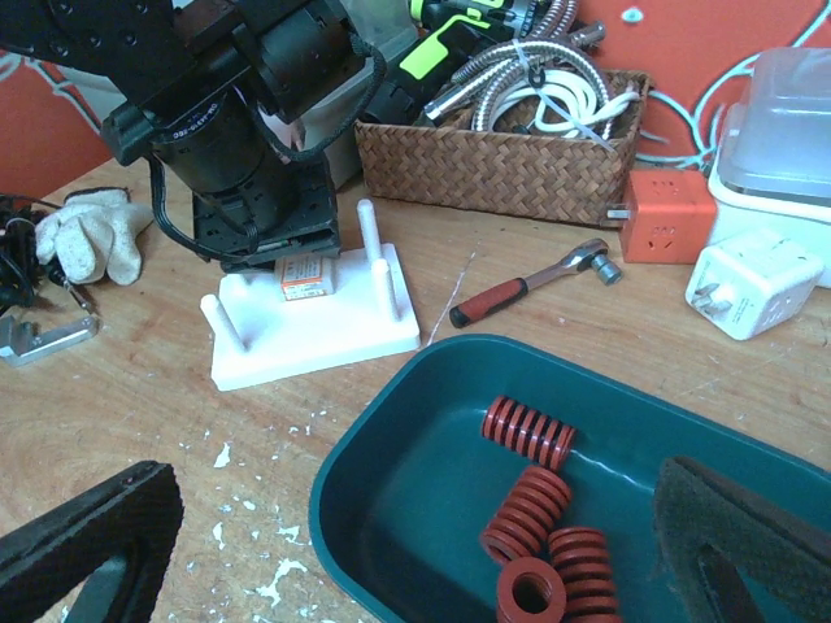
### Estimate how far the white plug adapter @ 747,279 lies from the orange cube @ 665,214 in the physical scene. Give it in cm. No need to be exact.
Roughly 8 centimetres in a straight line.

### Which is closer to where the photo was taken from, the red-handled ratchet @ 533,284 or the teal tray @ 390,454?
Closer: the teal tray

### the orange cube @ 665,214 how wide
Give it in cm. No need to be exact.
Maybe 6 centimetres.

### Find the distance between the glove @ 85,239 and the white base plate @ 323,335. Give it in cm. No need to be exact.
26 centimetres or so.

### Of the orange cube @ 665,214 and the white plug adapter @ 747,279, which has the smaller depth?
The white plug adapter, it seems.

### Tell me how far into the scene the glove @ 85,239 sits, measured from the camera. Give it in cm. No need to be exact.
Somewhere near 47 centimetres.

